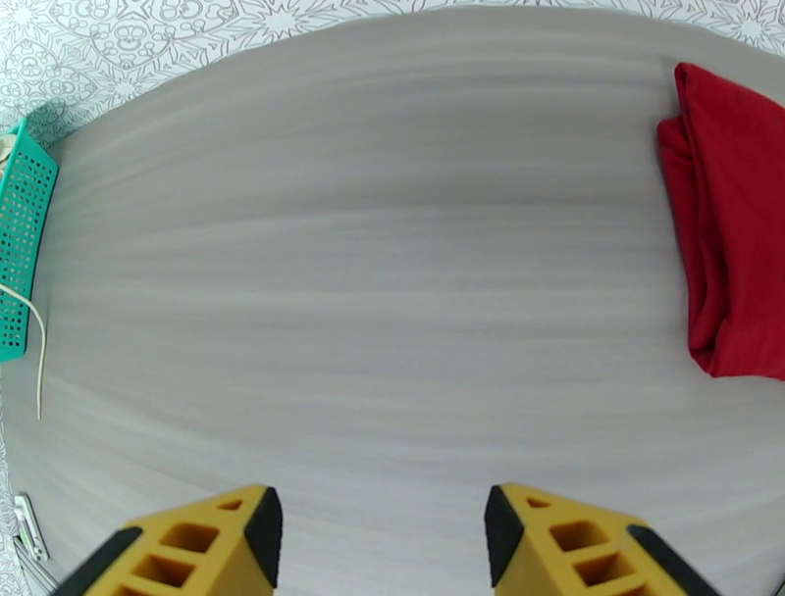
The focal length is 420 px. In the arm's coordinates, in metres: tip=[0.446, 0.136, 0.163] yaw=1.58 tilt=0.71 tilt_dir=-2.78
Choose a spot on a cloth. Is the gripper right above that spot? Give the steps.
Cloth: pixel (720, 150)
Spot straight below the gripper: (470, 430)
Error right in the image ≈ 0.178 m
Error up in the image ≈ 0.155 m
Image right, in the arm's axes = (cos(yaw), sin(yaw)) = (cos(1.58), sin(1.58)) = (-0.009, 1.000)
Image up, in the arm's axes = (-sin(yaw), cos(yaw)) = (-1.000, -0.009)
Move = error right × image right + error up × image up = 0.178 × (-0.009, 1.000) + 0.155 × (-1.000, -0.009) = (-0.157, 0.177) m
New position = tip + move = (0.446, 0.136) + (-0.157, 0.177) = (0.289, 0.313) m
Length of the move = √((-0.157)² + 0.177²) = 0.237 m
Lined up (within 0.02 m)? 0.237 ≥ 0.02, so no
